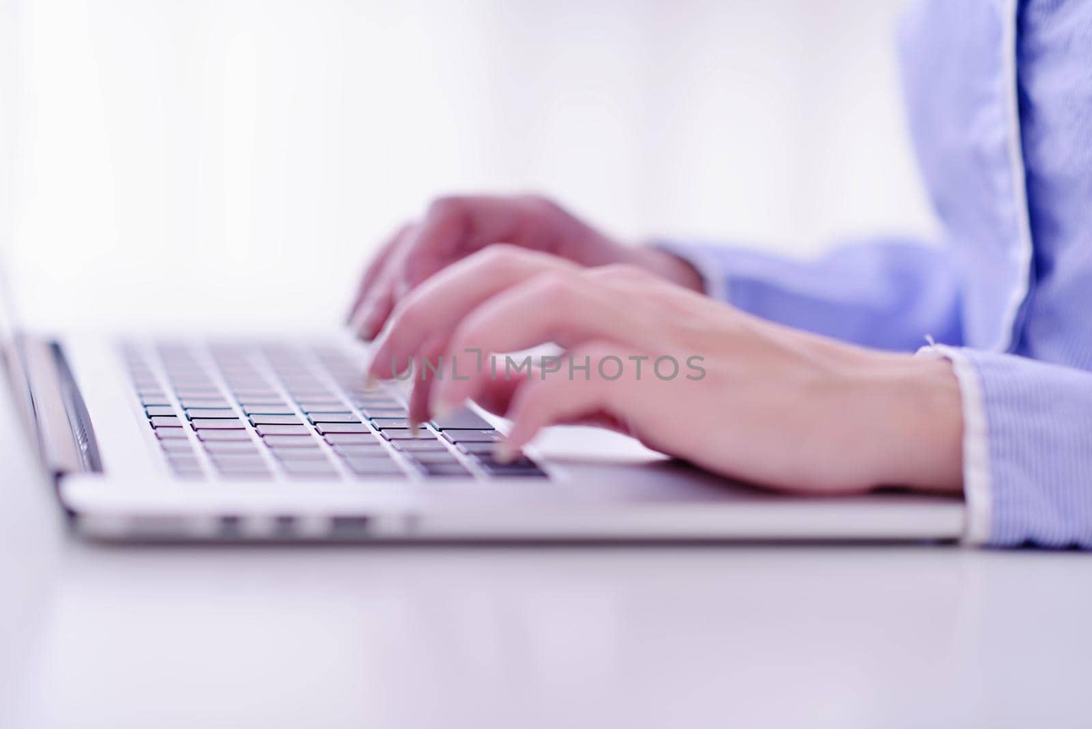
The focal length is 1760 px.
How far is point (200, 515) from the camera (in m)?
0.386
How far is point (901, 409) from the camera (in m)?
0.433
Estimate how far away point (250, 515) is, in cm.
38.7
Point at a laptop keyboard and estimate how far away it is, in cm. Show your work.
Location: (298, 418)
Edges: (134, 388), (544, 474)
Span in the image = sqrt((544 - 134)**2 + (474 - 388)**2) = 419 px
Actual span ~ 11.5 cm
Depth = focal length * actual span / span in the image = 1760 * 11.5 / 419 = 48.3 cm
